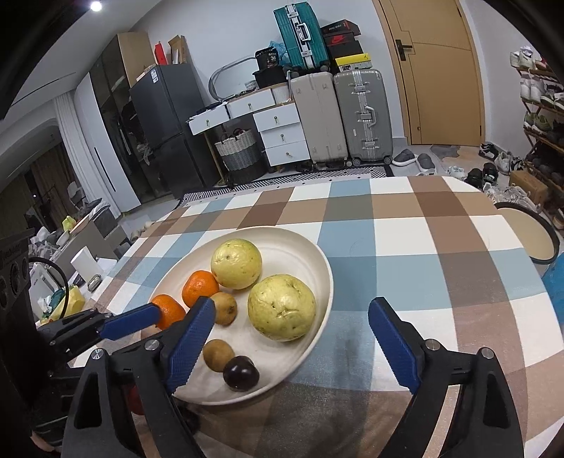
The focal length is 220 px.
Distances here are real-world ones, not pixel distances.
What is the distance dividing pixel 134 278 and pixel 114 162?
325.1 cm

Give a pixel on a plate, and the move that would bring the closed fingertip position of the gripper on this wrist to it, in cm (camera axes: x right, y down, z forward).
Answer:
(320, 294), offset (2.4, 0.7, 5.3)

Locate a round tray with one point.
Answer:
(529, 233)

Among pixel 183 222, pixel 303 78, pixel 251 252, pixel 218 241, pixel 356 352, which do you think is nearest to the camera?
pixel 356 352

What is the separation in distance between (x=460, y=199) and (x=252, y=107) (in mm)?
1771

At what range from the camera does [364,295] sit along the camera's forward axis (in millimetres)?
183

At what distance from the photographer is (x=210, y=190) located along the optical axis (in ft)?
6.849

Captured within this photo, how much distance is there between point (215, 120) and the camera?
163.0 centimetres

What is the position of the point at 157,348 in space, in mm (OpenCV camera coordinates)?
(-53, 41, 65)

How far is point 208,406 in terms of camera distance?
130 millimetres

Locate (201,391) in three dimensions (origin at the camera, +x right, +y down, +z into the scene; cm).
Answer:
(-7.3, 12.0, 13.4)

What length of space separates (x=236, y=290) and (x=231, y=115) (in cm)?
186.6

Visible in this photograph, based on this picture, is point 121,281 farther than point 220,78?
No

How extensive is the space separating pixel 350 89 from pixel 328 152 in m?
0.573

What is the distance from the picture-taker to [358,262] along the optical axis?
0.705ft

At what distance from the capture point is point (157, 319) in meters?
0.156

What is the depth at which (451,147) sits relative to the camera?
161.3 cm

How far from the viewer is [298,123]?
155.8 cm

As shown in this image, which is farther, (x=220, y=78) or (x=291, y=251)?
(x=220, y=78)
